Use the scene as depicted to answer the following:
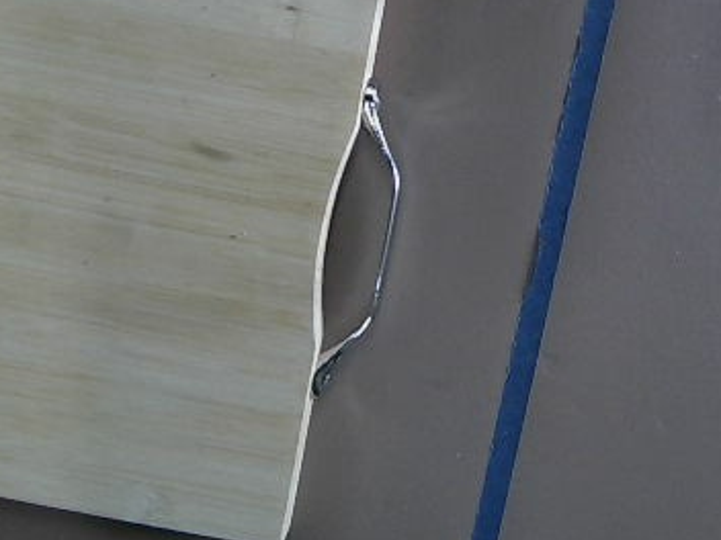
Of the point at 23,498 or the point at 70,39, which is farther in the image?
the point at 23,498

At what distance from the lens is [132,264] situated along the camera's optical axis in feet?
1.163

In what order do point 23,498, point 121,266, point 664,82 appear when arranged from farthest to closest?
point 23,498, point 121,266, point 664,82

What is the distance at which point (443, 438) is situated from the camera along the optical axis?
0.368m

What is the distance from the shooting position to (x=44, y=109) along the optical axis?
0.347 metres

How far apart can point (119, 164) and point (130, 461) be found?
0.110m

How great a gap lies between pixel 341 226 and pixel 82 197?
9.2 cm

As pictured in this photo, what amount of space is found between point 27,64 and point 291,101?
9.4 centimetres

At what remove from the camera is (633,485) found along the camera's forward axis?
0.362 metres

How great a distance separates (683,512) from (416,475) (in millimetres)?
103

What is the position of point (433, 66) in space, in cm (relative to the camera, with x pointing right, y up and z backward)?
(2.6, 7.4, -34.1)

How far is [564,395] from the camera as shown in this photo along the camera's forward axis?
359mm

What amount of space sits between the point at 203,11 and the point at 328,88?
0.168ft

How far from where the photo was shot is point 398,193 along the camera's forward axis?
0.352m

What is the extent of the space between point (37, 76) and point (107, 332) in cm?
9.5

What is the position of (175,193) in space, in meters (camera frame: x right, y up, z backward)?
(-0.066, 0.028, -0.348)

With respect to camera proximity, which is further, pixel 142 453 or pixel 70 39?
pixel 142 453

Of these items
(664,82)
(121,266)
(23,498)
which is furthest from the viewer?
(23,498)

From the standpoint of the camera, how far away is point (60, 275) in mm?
358

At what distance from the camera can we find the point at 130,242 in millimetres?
353

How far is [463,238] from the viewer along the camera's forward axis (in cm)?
35.2

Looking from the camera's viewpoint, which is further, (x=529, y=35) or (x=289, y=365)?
(x=289, y=365)

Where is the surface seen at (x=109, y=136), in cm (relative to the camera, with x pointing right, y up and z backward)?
(-8.8, 4.8, -34.6)
